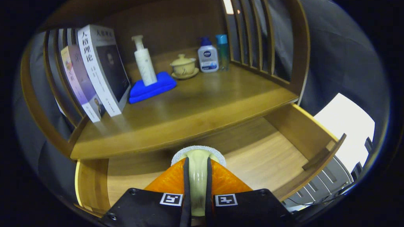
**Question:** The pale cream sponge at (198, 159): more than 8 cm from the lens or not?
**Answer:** yes

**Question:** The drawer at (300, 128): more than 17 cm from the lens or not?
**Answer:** yes

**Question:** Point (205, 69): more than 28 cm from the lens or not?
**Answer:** yes

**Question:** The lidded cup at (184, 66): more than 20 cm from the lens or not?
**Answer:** yes

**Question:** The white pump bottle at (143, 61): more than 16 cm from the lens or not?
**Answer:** yes

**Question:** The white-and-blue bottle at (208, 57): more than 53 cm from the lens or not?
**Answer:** no

